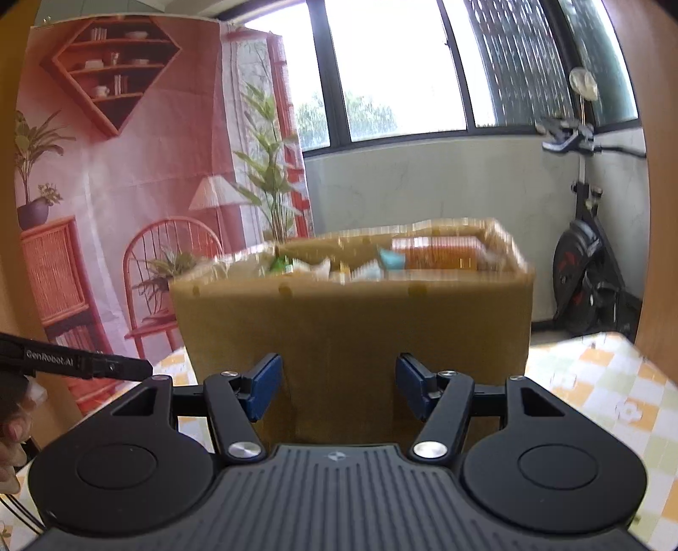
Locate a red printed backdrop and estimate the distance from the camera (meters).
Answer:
(106,191), 0.841 meters

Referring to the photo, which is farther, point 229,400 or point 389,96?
point 389,96

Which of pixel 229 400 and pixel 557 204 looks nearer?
pixel 229 400

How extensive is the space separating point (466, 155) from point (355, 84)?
0.782 meters

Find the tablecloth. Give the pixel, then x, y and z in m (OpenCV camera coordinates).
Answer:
(593, 382), at (0.372, 0.148, 0.323)

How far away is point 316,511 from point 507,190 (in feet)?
5.843

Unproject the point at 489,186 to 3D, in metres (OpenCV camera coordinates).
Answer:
(0.821, -0.498, 1.499)

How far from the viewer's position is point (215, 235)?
1.193 m

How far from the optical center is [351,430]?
0.730ft

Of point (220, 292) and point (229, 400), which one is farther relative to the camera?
point (220, 292)

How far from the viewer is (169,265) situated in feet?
3.458

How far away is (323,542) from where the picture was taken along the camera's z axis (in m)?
0.034

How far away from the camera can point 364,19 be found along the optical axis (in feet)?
4.938

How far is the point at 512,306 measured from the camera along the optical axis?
6.01 inches

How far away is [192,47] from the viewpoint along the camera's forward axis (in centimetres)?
97.5

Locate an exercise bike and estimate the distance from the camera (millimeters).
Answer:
[589, 271], 811 millimeters

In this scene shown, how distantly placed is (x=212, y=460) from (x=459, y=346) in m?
0.150

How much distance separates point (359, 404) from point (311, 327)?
6.6 cm

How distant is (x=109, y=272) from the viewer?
0.876m

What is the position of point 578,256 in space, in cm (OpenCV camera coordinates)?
(106.8, -10.3, 108.8)
